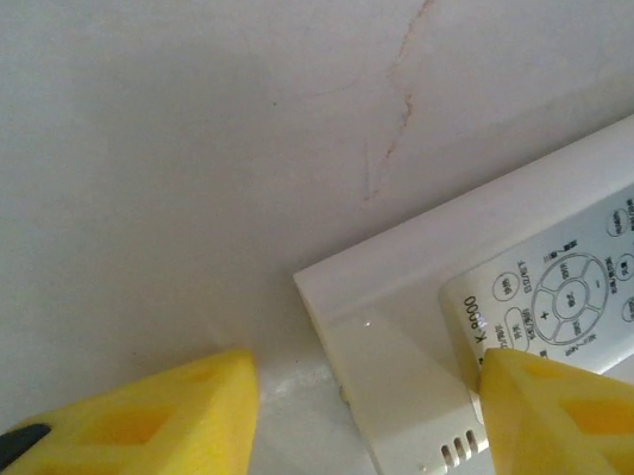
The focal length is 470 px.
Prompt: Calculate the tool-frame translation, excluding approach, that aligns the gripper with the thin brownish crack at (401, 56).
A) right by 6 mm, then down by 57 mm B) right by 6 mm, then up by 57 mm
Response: B

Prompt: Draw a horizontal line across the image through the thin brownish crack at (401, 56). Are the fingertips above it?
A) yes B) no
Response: B

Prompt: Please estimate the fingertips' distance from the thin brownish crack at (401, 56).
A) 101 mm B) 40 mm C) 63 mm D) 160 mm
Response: C

